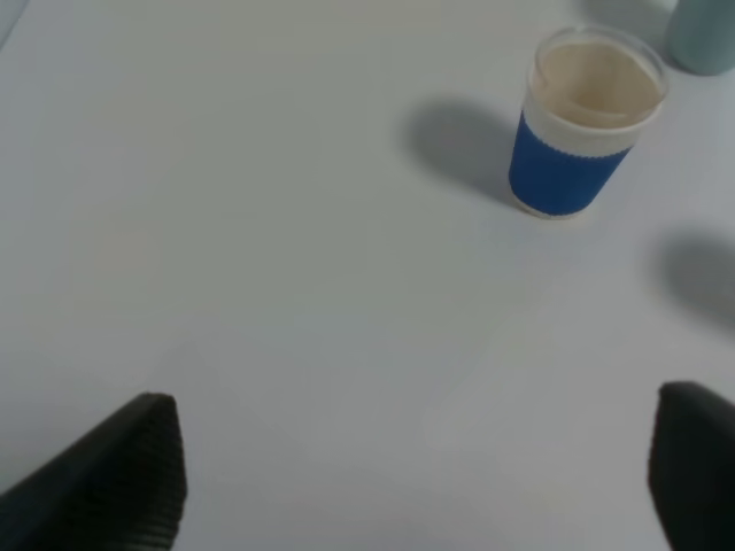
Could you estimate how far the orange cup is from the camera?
orange cup not found

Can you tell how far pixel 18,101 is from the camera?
468 mm

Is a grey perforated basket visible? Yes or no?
no

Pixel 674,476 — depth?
108 mm

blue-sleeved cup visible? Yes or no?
yes

